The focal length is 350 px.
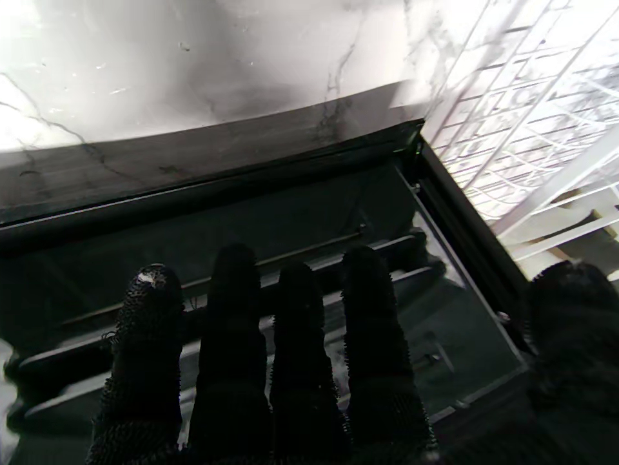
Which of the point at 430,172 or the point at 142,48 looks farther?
the point at 430,172

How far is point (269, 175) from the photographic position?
19.8 cm

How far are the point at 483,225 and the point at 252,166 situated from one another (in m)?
0.134

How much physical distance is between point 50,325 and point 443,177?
0.224 meters

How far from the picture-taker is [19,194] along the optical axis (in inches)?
7.05

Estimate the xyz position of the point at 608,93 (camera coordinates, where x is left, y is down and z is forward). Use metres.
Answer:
(-0.304, -0.141, 0.362)

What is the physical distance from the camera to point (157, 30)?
0.141 metres

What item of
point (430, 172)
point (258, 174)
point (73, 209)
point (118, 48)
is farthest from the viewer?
point (430, 172)

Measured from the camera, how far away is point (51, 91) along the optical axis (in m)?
0.144

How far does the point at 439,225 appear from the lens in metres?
0.215

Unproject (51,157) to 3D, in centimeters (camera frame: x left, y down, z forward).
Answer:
(12.6, -3.6, 16.9)

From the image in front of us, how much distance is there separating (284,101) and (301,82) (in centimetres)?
1.4

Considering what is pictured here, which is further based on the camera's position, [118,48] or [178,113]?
[178,113]

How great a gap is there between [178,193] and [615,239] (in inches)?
43.58

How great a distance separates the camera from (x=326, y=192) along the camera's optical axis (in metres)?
0.218

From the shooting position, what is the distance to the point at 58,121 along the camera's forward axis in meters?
0.155

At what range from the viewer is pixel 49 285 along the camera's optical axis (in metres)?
0.169

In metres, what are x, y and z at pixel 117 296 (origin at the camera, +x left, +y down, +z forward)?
(0.095, 0.032, 0.172)

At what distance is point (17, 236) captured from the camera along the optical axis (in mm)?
160

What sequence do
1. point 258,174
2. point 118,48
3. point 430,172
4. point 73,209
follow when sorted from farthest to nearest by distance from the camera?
point 430,172, point 258,174, point 73,209, point 118,48

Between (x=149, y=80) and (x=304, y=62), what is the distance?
0.252 feet

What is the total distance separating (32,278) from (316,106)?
0.578 feet

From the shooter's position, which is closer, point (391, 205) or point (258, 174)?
point (258, 174)
